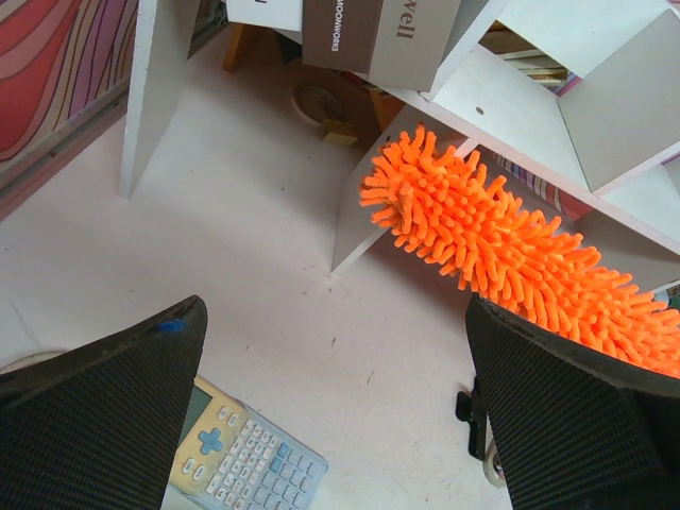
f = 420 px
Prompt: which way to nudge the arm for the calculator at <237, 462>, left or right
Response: left

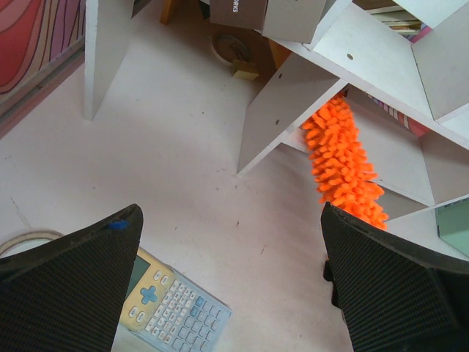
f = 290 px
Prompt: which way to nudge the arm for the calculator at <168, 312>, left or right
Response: left

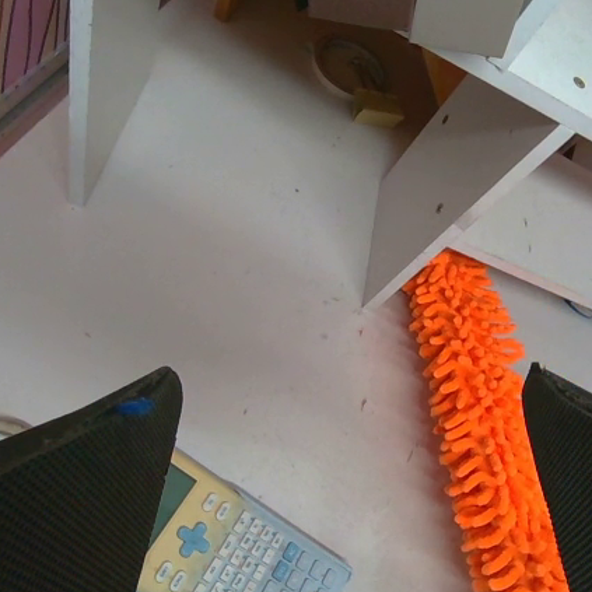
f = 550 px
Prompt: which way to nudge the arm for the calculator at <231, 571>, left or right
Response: left

